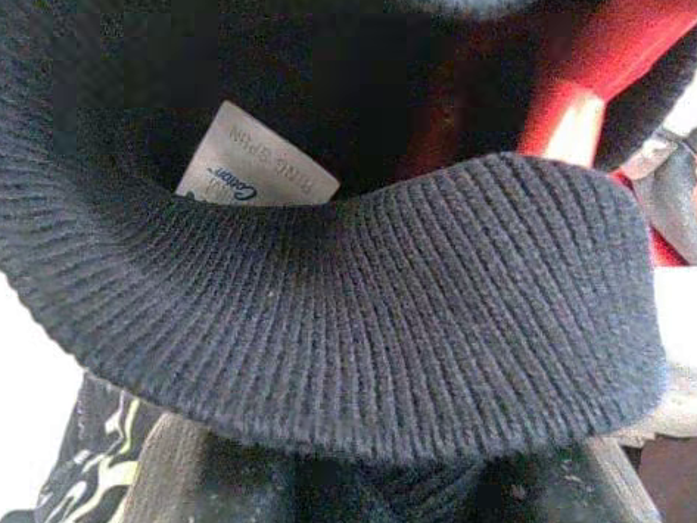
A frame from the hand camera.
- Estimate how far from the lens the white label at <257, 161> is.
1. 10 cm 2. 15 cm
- 1.
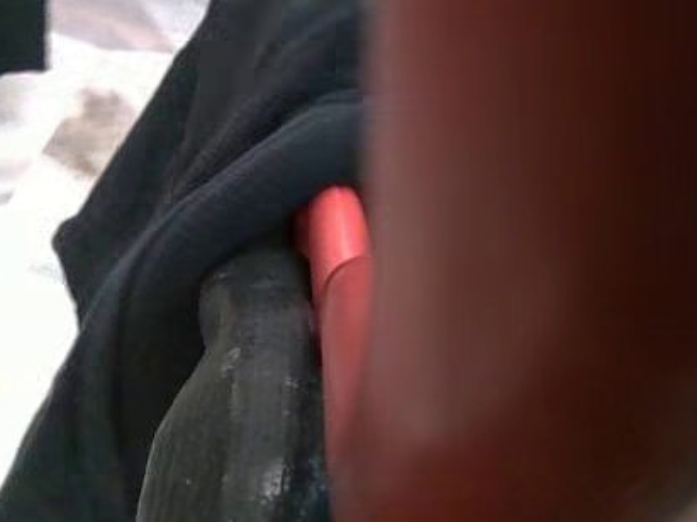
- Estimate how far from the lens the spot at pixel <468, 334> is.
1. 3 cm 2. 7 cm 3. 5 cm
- 2.
